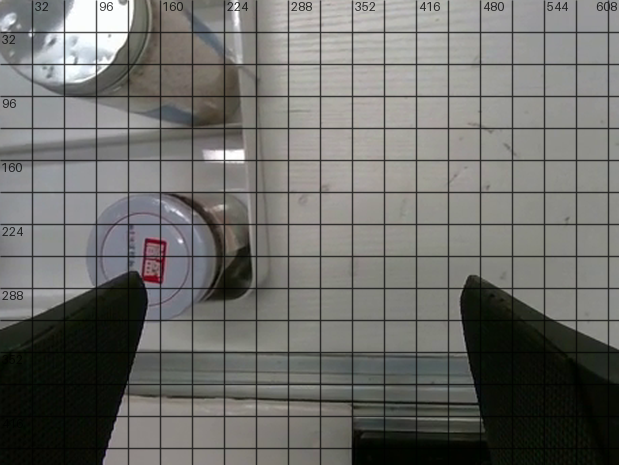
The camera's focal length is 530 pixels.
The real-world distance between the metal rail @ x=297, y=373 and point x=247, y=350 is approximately 0.037 m.
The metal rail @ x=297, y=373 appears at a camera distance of 0.352 m.
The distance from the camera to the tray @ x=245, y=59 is 0.301 m.
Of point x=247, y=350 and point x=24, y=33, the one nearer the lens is point x=24, y=33.
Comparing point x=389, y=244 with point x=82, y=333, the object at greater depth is point x=389, y=244.
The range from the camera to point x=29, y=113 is 0.357 m.
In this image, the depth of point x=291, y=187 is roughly 0.339 m.
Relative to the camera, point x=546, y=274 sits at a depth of 0.319 m.
